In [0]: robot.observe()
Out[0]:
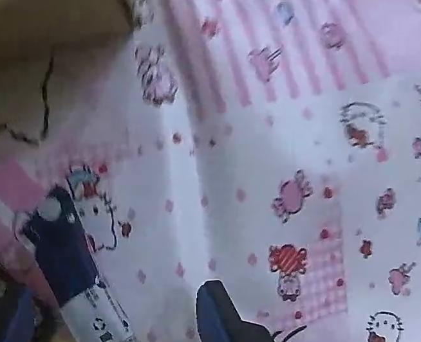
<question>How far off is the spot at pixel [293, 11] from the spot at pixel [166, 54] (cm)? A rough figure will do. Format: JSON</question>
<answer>{"value_cm": 6}</answer>
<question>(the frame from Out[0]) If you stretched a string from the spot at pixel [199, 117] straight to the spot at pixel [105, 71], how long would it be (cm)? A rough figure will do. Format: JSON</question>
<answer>{"value_cm": 4}</answer>
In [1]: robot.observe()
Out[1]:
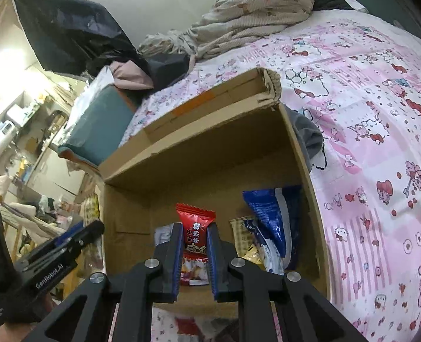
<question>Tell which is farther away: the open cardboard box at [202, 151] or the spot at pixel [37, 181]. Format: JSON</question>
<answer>{"value": "spot at pixel [37, 181]"}</answer>
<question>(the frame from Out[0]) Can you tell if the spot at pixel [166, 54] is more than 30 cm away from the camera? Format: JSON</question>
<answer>{"value": false}</answer>
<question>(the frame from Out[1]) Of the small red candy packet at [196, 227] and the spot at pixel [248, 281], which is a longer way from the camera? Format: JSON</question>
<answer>{"value": "small red candy packet at [196, 227]"}</answer>
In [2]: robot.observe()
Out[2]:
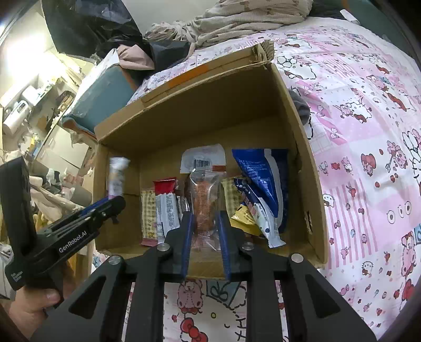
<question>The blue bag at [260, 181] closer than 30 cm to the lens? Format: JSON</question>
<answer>{"value": true}</answer>
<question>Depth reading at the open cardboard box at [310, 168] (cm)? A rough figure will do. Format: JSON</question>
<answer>{"value_cm": 10}</answer>
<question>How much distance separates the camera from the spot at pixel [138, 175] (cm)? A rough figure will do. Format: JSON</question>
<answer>{"value_cm": 30}</answer>
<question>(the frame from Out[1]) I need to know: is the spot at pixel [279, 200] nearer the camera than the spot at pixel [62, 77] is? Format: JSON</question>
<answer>{"value": true}</answer>
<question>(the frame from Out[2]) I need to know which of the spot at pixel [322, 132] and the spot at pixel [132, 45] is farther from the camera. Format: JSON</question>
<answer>{"value": "spot at pixel [132, 45]"}</answer>
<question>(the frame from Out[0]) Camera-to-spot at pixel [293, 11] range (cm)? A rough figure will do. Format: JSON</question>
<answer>{"value_cm": 15}</answer>
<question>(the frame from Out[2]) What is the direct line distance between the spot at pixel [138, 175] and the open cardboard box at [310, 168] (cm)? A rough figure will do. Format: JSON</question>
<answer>{"value_cm": 29}</answer>
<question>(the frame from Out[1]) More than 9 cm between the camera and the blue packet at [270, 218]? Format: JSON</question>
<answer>{"value": true}</answer>
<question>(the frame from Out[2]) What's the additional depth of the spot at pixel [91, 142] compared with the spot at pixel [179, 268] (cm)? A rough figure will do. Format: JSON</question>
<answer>{"value_cm": 70}</answer>
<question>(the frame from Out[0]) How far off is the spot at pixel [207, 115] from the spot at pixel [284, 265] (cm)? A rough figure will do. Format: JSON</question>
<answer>{"value_cm": 6}</answer>
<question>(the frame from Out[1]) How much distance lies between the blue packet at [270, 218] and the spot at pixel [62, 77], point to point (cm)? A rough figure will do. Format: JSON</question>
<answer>{"value_cm": 372}</answer>
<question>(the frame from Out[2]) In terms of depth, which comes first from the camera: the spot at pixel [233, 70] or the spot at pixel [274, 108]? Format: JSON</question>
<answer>{"value": "spot at pixel [233, 70]"}</answer>
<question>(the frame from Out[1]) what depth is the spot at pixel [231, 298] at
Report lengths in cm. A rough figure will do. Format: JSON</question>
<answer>{"value_cm": 6}</answer>
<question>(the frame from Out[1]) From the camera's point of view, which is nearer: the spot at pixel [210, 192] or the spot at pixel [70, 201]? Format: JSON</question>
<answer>{"value": "spot at pixel [210, 192]"}</answer>
